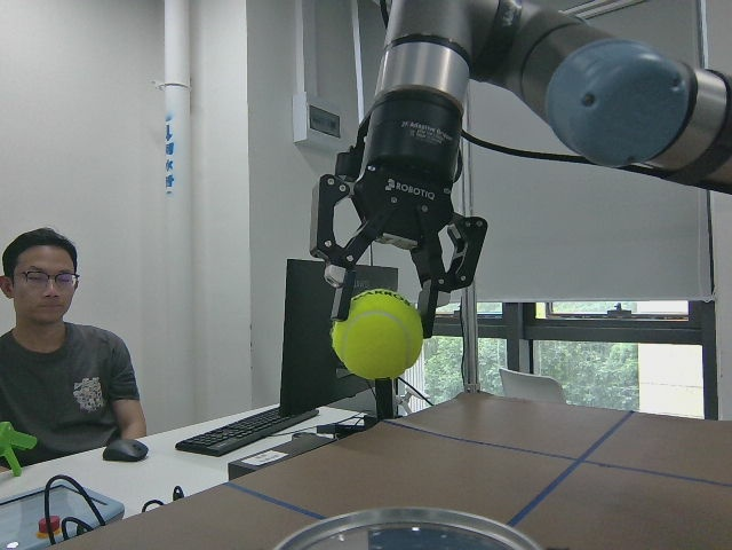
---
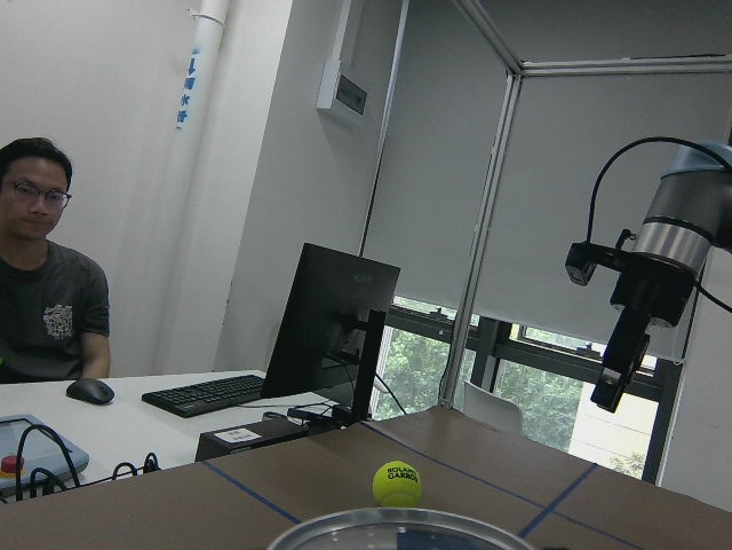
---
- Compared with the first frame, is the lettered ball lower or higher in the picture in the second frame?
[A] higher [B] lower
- B
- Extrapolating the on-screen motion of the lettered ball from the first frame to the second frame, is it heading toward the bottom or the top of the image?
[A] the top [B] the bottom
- B
